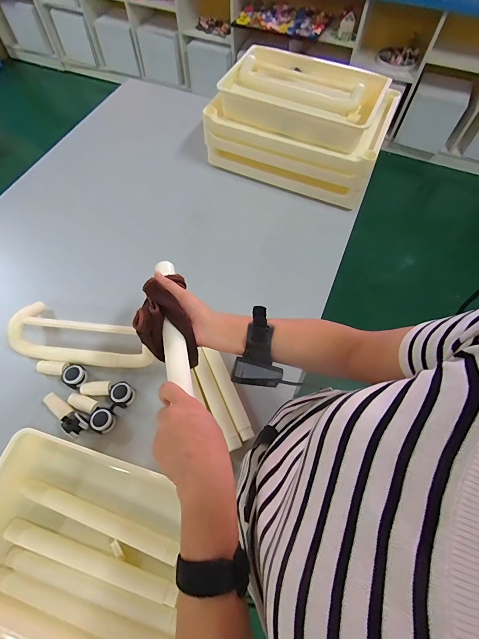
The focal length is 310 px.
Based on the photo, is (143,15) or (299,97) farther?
(143,15)

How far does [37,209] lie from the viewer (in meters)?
0.787

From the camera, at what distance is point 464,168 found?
214.6 centimetres

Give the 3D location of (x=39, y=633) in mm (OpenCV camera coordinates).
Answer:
(-282, 441, 438)

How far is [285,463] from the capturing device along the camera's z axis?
344mm

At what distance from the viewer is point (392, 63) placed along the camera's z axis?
6.381 ft

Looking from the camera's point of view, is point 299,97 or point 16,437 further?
point 299,97

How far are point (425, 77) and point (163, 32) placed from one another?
1.687 meters

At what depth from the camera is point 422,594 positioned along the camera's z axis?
0.510ft

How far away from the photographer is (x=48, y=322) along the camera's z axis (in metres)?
0.668

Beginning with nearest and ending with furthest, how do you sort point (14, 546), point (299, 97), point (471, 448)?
point (471, 448)
point (14, 546)
point (299, 97)

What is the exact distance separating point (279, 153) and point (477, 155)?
2.021 m

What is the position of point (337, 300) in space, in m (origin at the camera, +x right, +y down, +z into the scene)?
(0.632, -0.121, 2.015)

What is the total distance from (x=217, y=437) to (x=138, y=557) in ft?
1.165

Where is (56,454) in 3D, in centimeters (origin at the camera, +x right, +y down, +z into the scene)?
(-34.9, 25.6, 59.1)

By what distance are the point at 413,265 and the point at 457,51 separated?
3.938ft

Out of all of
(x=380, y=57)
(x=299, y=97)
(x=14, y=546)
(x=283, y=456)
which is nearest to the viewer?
(x=283, y=456)

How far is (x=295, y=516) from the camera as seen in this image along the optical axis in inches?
9.17

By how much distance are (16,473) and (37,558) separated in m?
0.145

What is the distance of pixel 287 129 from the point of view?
0.816 metres

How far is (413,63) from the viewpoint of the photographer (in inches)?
76.08

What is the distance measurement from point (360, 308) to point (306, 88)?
1.440 meters

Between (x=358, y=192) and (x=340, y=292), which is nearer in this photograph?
(x=358, y=192)
